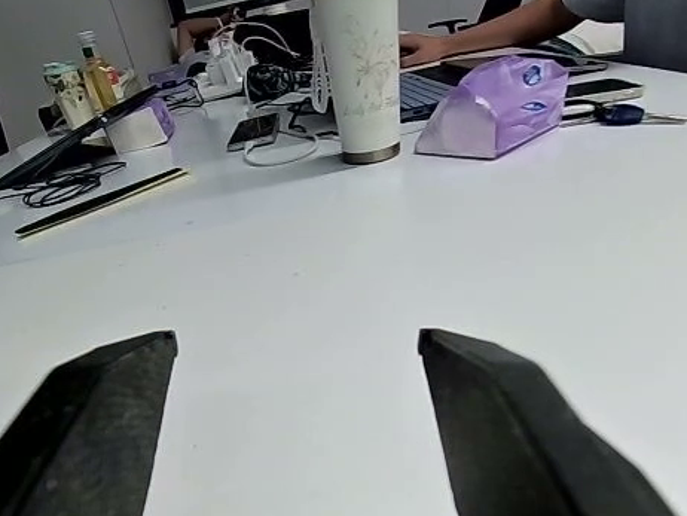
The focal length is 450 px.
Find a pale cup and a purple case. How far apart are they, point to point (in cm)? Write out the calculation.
Pale cup: pixel (354, 52), depth: about 41.0 cm
Purple case: pixel (491, 104), depth: about 40.5 cm
Offset in the image plane: about 13.2 cm
Depth offset = 41.0 - 40.5 = 0.5 cm
Distance = sqrt(offset in the image plane^2 + depth offset^2) = sqrt(13.2^2 + 0.5^2) = 13.2 cm
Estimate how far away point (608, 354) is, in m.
0.202
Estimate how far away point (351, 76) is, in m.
0.423
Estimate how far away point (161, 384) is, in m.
0.096
